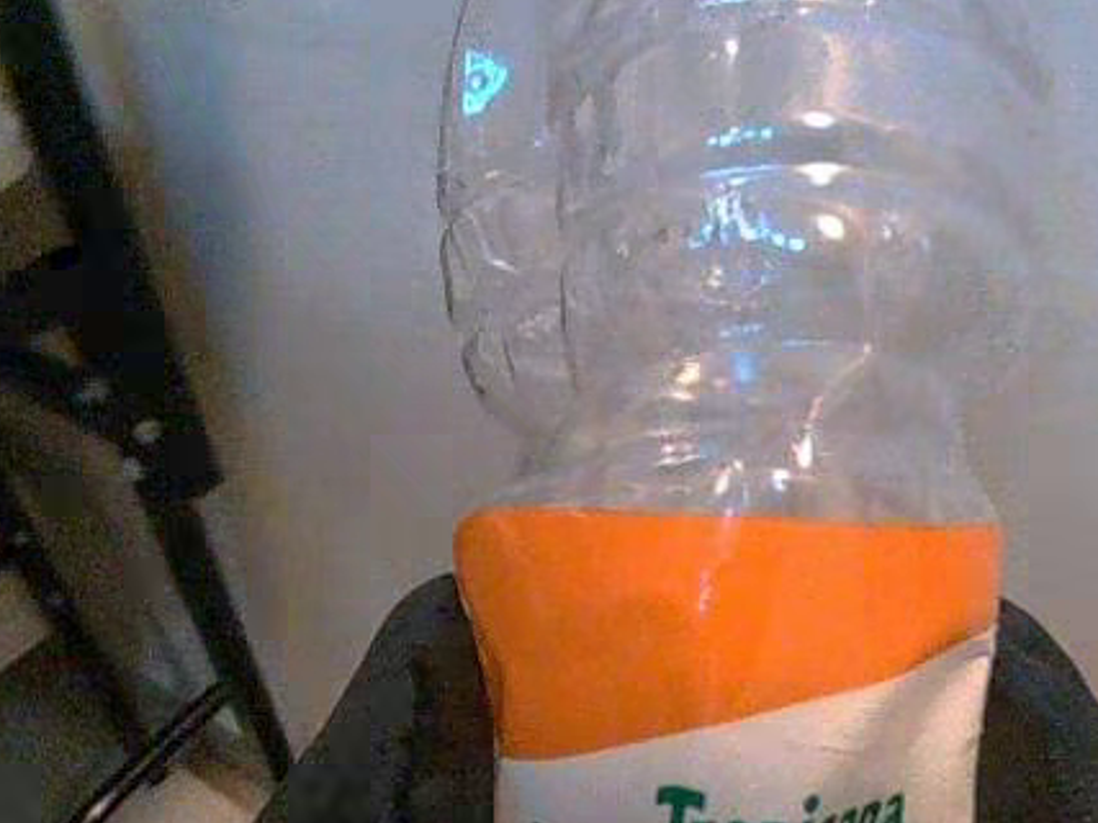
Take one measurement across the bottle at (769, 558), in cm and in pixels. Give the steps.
Physical size ≈ 3.7 cm
Edges: (459, 558), (999, 558)
Apparent size = 999 − 459 = 540 px
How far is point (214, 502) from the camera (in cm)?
67.5
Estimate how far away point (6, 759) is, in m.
0.883
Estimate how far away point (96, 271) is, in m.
0.484
